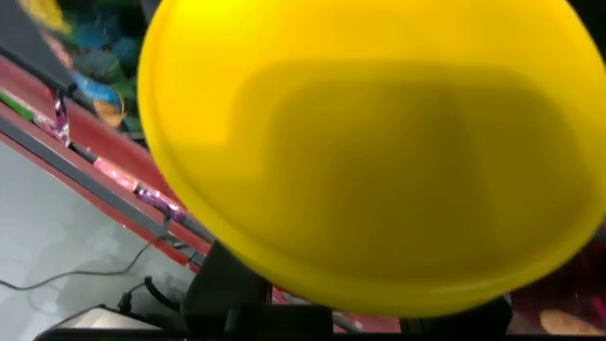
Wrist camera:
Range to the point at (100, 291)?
~101.7 centimetres
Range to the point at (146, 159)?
~27.3 centimetres
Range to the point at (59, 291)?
~100.8 centimetres
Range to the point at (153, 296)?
~101.2 centimetres
